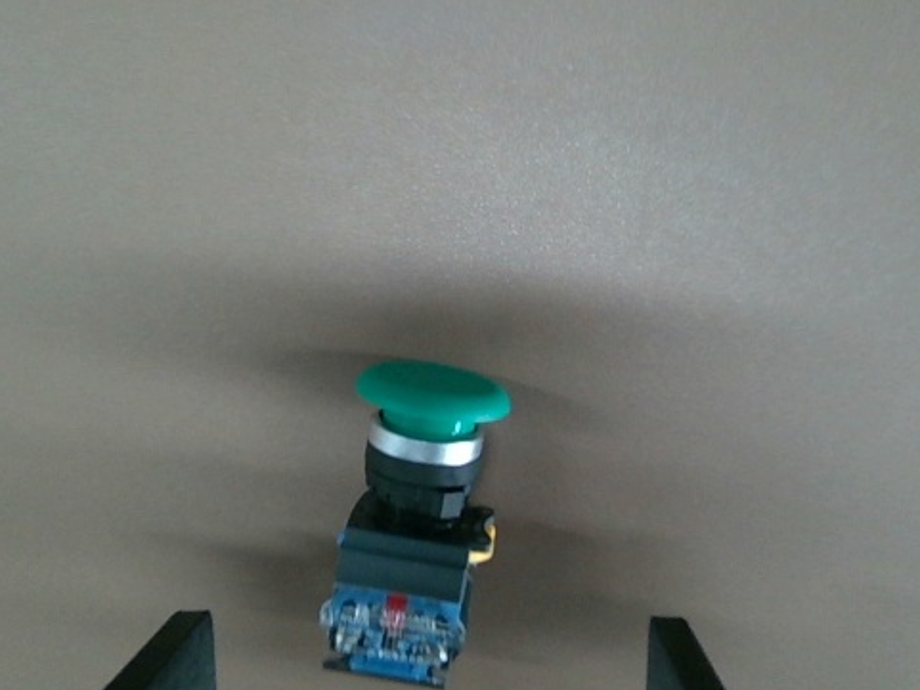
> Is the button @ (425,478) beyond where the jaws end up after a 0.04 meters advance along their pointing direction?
no
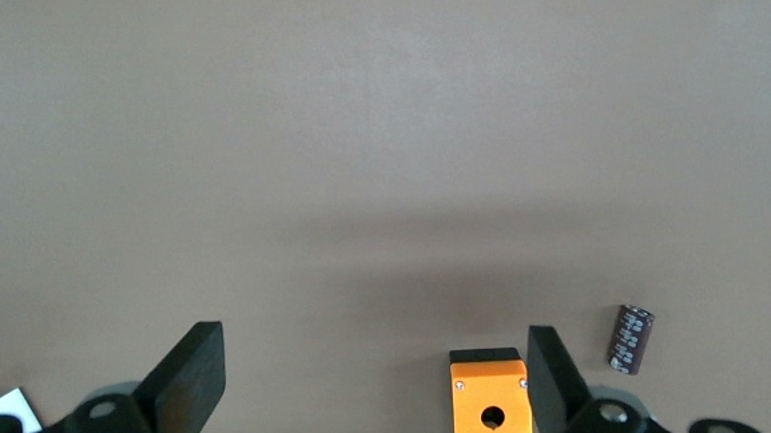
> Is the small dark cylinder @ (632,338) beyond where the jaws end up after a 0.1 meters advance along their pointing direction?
yes
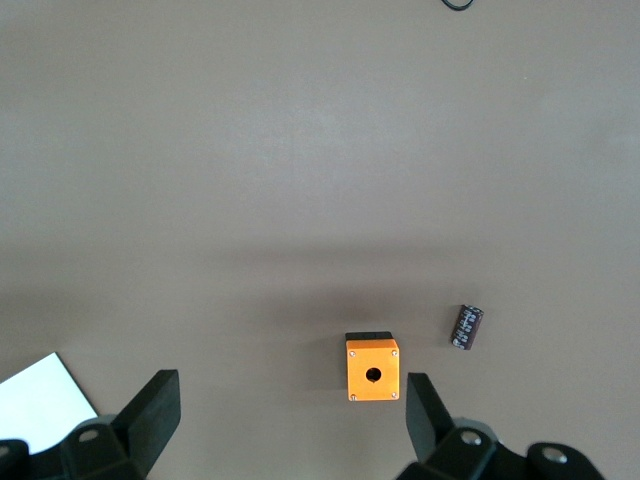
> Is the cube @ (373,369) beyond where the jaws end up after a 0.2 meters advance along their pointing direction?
yes
